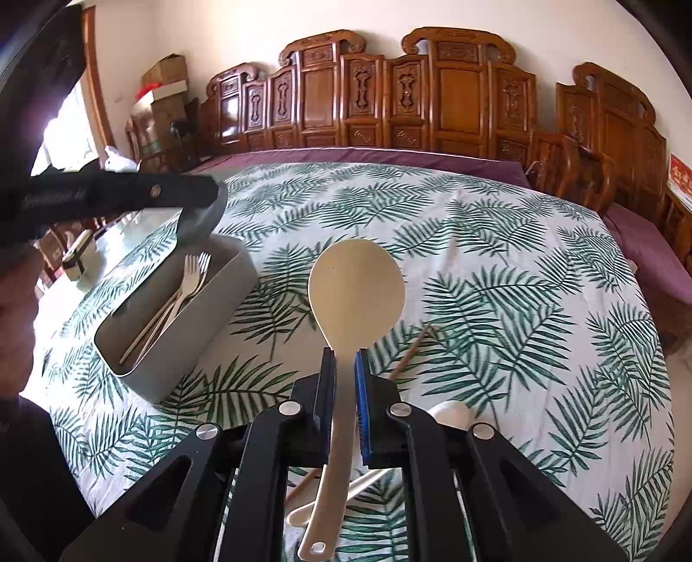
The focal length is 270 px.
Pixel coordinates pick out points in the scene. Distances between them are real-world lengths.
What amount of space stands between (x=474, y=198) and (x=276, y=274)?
37.0cm

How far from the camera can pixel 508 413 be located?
16.7cm

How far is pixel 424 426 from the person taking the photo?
69mm

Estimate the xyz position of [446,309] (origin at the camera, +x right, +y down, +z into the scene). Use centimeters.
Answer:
(10.1, 1.7, 25.2)

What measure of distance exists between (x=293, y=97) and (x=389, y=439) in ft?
5.226

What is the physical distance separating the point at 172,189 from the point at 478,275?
299 millimetres

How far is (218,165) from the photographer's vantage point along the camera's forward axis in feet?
4.317

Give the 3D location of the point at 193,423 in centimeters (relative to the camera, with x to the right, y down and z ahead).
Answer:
(-13.3, 11.6, 18.7)

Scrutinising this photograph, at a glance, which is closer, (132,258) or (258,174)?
(132,258)

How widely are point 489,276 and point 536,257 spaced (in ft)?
0.321

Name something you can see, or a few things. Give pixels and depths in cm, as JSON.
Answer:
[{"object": "grey utensil tray", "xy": [203, 320], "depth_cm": 23.7}, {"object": "cream rice paddle", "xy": [356, 289], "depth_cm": 14.3}, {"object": "wooden chopstick", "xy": [411, 350], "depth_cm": 22.1}, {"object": "leaf-print tabletop", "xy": [497, 259], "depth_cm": 29.7}]

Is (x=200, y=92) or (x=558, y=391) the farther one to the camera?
(x=200, y=92)

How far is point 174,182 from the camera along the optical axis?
0.105 meters

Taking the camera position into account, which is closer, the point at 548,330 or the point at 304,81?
the point at 548,330

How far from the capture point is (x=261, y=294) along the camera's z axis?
29.8 centimetres

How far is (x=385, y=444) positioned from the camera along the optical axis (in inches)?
2.64

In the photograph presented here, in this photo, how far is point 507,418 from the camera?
0.537 feet

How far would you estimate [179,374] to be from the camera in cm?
21.6
